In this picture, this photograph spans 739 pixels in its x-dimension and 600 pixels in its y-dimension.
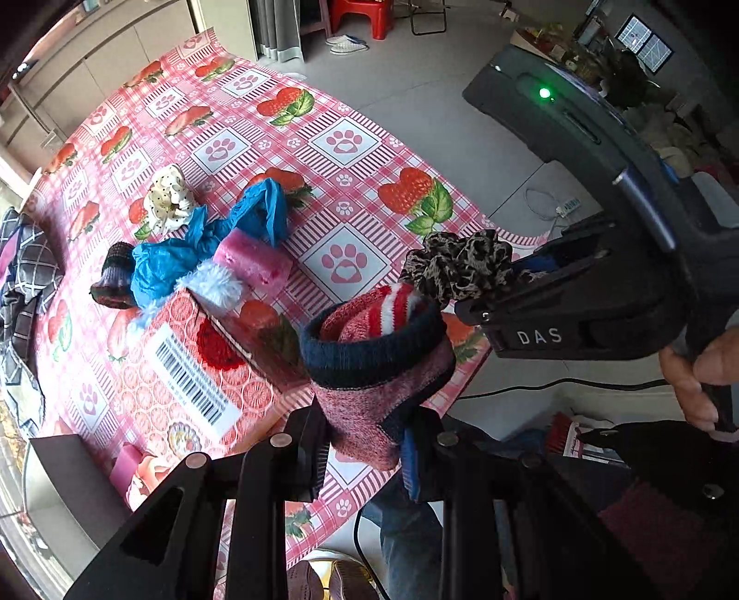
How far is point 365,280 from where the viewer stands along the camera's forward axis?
0.29m

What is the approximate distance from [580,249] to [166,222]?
0.38 meters

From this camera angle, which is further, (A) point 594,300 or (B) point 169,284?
(B) point 169,284

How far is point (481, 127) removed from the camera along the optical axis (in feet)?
3.51

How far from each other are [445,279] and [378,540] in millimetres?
898

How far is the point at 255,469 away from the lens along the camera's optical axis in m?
0.06

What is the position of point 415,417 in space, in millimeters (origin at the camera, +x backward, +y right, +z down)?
(-90, 18, 34)

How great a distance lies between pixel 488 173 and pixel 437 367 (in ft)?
3.96

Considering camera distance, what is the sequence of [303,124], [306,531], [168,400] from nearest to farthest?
[168,400] < [306,531] < [303,124]

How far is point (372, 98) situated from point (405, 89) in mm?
207

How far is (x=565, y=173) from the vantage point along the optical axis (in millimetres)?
1064

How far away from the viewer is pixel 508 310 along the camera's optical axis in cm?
10.1

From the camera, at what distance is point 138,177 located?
29.2cm

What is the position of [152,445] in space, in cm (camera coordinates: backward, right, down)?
(-10.7, -11.0, 6.8)

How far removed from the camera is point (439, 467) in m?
0.07

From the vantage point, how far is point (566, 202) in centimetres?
99.7

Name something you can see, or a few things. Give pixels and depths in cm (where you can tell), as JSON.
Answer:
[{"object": "pink sock", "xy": [379, 393], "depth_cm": 8.6}, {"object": "red box", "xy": [203, 374], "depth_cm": 11.6}, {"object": "red-and-white striped sock", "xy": [390, 312], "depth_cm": 9.9}, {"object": "crumpled blue plastic cover", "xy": [203, 245], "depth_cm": 25.7}, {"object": "bench", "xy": [360, 259], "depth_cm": 29.2}, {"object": "dark knitted sock", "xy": [113, 277]}]

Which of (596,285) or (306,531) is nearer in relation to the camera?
(596,285)
